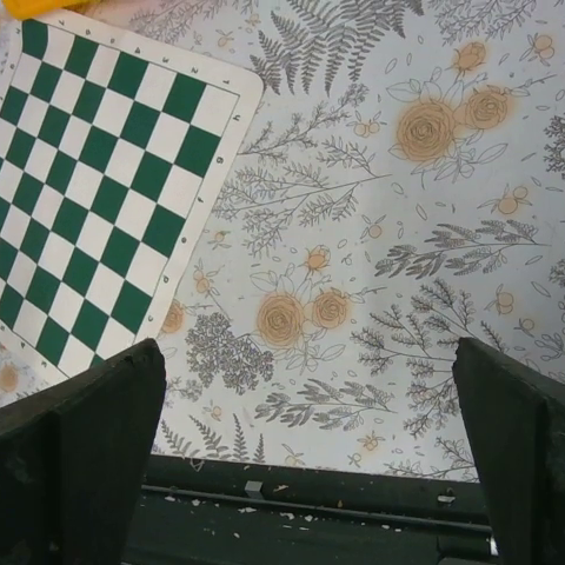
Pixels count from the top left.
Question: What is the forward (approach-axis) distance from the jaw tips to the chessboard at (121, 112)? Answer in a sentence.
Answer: The gripper's remaining advance to be level with the chessboard is 34.6cm.

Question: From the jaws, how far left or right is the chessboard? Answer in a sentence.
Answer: The left/right gap between the gripper fingers and the chessboard measures 17.7cm left.

